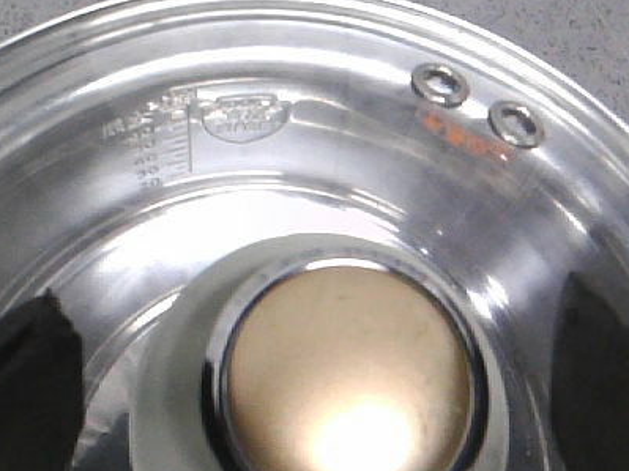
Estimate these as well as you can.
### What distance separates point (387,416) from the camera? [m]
0.117 meters

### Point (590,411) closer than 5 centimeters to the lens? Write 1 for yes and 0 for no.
0

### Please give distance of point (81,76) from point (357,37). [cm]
7.5 centimeters

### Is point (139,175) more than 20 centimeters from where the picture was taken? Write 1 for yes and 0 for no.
1

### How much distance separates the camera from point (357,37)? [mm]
213 millimeters

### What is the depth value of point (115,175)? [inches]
9.1 inches

